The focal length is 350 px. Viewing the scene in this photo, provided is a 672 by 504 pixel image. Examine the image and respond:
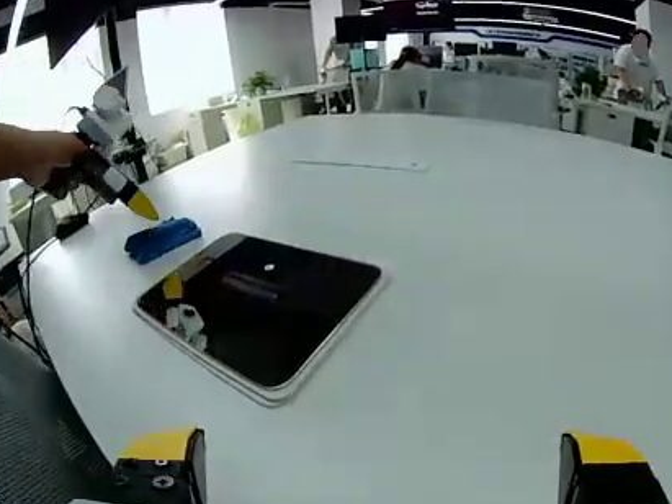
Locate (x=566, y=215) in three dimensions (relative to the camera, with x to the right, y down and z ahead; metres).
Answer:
(0.308, -0.056, 0.387)

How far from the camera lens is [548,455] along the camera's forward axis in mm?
141

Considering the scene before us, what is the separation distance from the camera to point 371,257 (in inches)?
13.44

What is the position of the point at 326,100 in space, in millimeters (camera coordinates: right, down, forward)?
(-131, -1746, 3701)

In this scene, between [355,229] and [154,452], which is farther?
[355,229]

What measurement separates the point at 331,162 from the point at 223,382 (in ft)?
1.67

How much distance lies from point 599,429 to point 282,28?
596.5 cm

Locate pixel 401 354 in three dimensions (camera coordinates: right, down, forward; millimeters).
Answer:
(45, 71, 229)

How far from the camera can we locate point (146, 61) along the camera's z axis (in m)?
3.43

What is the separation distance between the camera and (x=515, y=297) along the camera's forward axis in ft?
0.86

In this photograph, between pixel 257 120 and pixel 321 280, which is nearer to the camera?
pixel 321 280

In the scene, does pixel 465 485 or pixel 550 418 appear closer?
pixel 465 485

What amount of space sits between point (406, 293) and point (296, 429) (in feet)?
0.49

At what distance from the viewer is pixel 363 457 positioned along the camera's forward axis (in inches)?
6.50

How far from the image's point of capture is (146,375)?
0.23 m

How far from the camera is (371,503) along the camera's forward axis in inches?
5.52

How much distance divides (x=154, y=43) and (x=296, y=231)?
467.5 centimetres

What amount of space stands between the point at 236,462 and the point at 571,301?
288mm

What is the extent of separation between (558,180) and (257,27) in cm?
538.5

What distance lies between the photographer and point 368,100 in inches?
92.12

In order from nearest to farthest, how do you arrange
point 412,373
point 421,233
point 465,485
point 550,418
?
point 465,485 → point 550,418 → point 412,373 → point 421,233

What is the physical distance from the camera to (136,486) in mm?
61

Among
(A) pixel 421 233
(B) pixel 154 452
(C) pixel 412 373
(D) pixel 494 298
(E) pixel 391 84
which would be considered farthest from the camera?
(E) pixel 391 84
